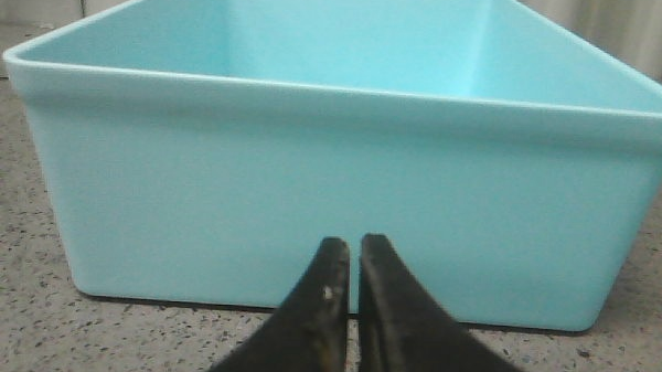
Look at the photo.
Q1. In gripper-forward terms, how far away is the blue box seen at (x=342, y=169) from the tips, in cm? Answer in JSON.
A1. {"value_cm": 8.0}

